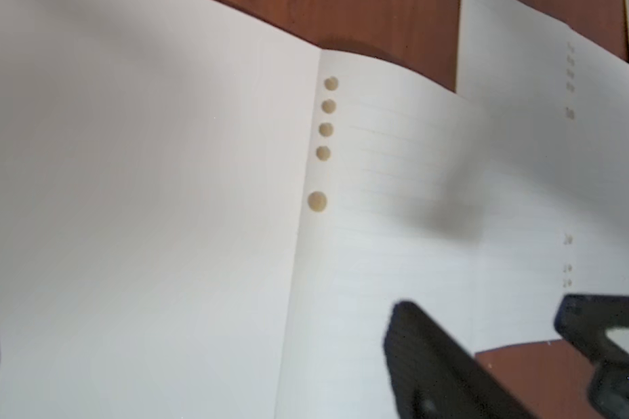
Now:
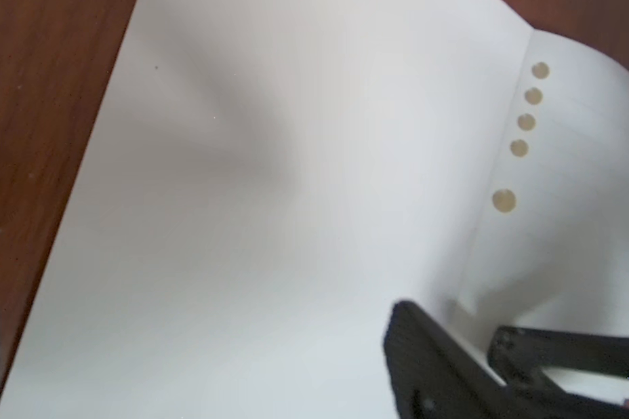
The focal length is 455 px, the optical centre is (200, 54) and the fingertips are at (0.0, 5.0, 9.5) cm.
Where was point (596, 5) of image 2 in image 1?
[382, 19]
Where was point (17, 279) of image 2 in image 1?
out of view
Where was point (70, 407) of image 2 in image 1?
out of view
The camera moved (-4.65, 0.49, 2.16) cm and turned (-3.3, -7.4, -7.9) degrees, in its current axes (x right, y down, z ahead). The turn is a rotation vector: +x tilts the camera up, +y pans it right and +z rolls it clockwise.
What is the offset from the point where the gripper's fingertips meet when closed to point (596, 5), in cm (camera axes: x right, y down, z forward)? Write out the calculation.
Match in image 1: (382, 19)
Lens distortion: small
Without the rotation = (382, 19) rotated by (3.3, 7.4, 7.9) degrees = (460, 21)
Parallax in x = 460 - 596 = -136 px
Pixels from centre = 460 - 200 = 260 px
Depth = (focal length * move right - pixels from centre * move ahead) / parallax = (455 * (-4.65) - 260 * 2.16) / (-136) = (-2115.75 - 561.6) / (-136) = -2677.35 / (-136) = 19.7 cm
Right of the camera = (x - centre x) * depth / focal length = (596 - 200) * 19.7 / 455 = 17.1 cm
Down from the camera = (y - centre y) * depth / focal length = (5 - 54) * 19.7 / 455 = -2.1 cm
From the fingertips = (right, down, depth) - fingertips = (17.1, -2.1, 19.7) - (0.0, 5.0, 9.5) = (17.1, -7.1, 10.2) cm
Is that point where the fingertips would close? no
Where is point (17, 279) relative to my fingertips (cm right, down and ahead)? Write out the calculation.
Match in image 1: out of view, so can't triangulate
Depth by eye: about 10.6 cm
Right of the camera: about -4.3 cm
Down from the camera: about 4.9 cm
From the fingertips = (right, down, depth) - fingertips = (-4.3, 4.9, 10.6) - (0.0, 5.0, 9.5) = (-4.3, -0.1, 1.1) cm
Is that point where the fingertips would close? maybe
